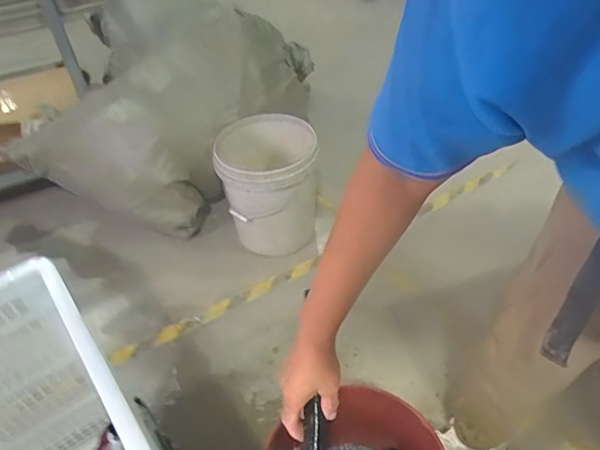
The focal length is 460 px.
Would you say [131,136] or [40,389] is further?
[131,136]

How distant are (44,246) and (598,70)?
6.121 ft

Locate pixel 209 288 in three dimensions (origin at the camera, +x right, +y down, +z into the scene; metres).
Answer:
(-0.299, 0.212, 1.512)

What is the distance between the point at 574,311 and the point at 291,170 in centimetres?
93.6

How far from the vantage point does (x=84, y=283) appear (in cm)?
155.4

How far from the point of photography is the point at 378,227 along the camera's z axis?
1.575ft

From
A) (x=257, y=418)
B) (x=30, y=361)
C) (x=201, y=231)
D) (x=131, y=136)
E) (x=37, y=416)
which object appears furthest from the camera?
(x=201, y=231)

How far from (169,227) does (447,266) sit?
0.931 meters

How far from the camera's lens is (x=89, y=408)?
1.005 meters

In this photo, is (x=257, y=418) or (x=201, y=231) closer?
(x=257, y=418)

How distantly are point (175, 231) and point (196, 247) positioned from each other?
102 millimetres

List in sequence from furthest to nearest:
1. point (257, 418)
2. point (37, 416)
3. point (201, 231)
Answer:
point (201, 231), point (257, 418), point (37, 416)

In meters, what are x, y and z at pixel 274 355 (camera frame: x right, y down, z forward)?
(-0.074, 0.378, 1.321)

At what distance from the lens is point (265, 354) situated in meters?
1.328

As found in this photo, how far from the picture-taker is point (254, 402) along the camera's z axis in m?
1.221

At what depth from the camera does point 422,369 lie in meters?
1.270

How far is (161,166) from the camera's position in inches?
57.55

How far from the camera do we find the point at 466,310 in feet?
4.449

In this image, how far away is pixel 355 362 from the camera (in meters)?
1.284

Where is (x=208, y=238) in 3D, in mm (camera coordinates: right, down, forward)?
(-338, 48, 1678)

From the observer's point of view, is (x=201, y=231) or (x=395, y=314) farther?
(x=201, y=231)

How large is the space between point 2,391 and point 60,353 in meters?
0.113

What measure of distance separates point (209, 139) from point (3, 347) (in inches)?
38.80
